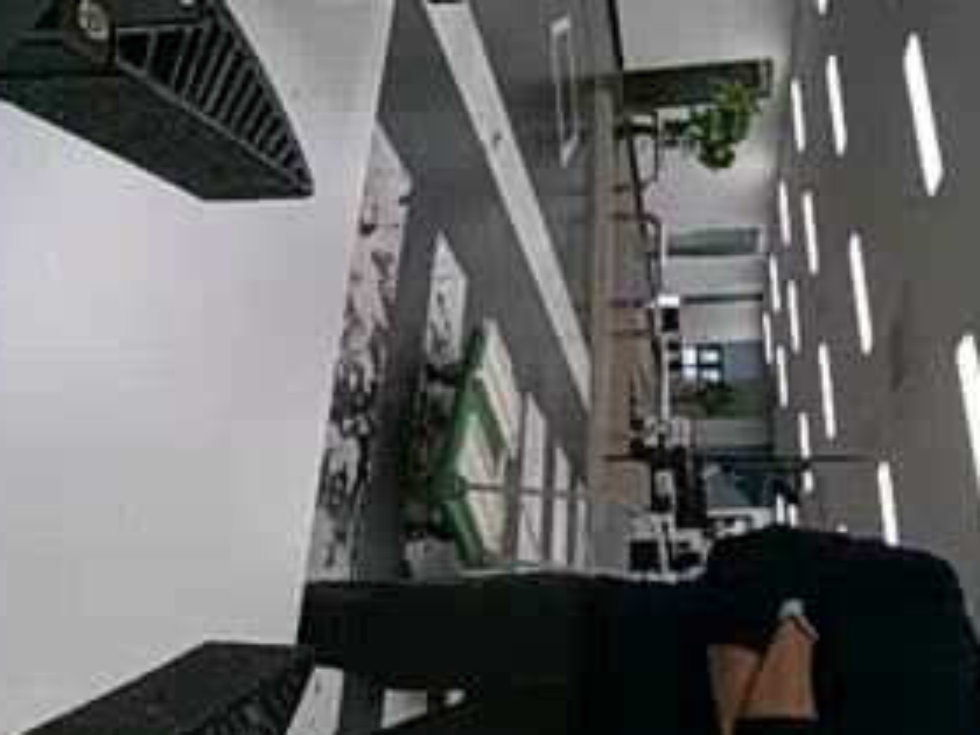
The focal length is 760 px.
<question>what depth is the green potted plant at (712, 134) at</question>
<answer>About 859.9 cm.</answer>
